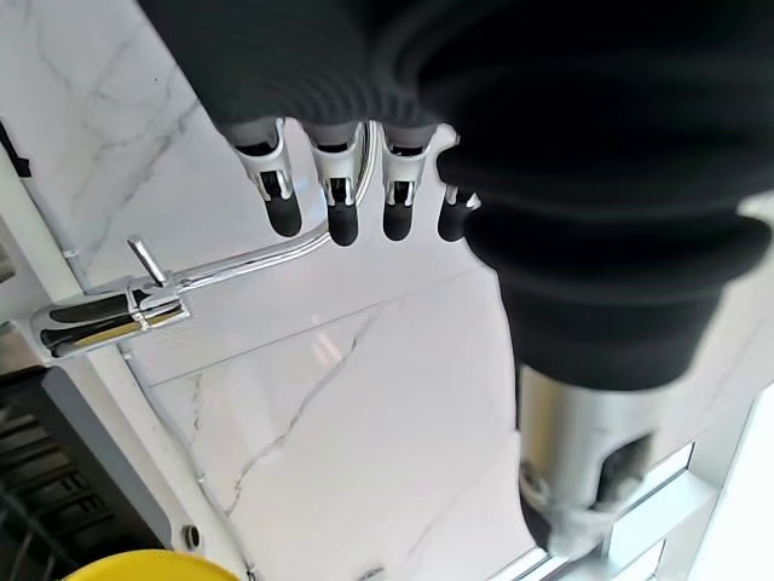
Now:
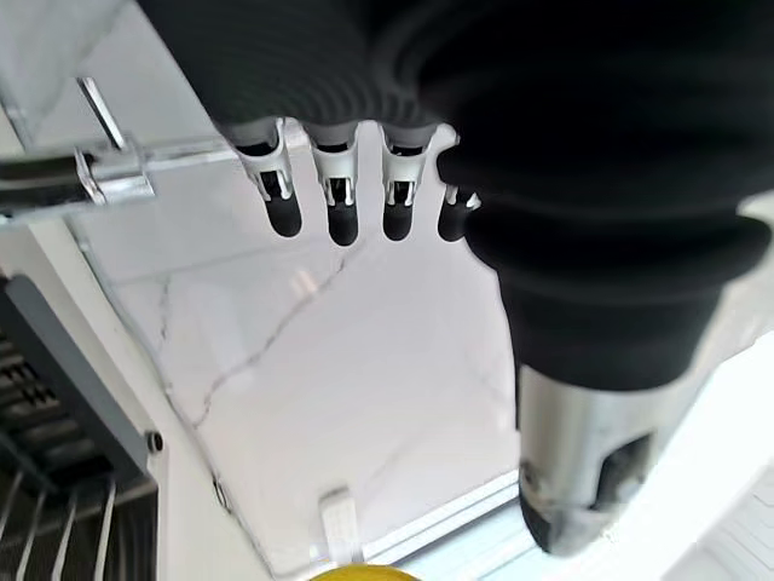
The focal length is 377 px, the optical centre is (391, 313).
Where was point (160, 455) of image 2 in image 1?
[196, 550]
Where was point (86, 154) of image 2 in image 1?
[134, 291]
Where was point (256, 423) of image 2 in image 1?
[286, 504]
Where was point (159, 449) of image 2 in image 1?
[196, 544]
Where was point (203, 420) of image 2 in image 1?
[235, 506]
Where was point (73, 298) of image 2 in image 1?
[120, 408]
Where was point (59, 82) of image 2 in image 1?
[106, 226]
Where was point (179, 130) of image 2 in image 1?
[207, 248]
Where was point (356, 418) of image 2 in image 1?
[384, 489]
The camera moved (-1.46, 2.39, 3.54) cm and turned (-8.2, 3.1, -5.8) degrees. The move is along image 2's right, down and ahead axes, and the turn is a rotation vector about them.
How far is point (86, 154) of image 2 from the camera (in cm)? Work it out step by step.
Match in image 1: (134, 291)
Lens distortion: small
With the camera's turn undone = (134, 291) rotated by (8.2, -3.1, 5.8) degrees = (103, 205)
Disparity in y = 205 - 154 = 51 px
Pixels from centre = 205 - 313 = -108 px
Depth = (focal length * move down - pixels from centre * move ahead) / disparity = (377 * 2.39 - (-108) * 3.54) / 51 = (901.03 - (-382.32)) / 51 = 1283.35 / 51 = 25.2 cm
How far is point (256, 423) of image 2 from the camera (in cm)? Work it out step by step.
Match in image 1: (286, 504)
Lens distortion: small
With the camera's turn undone = (286, 504) rotated by (8.2, -3.1, 5.8) degrees = (255, 431)
Disparity in y = 431 - 423 = 8 px, too small to triangulate
Depth: about 62.8 cm
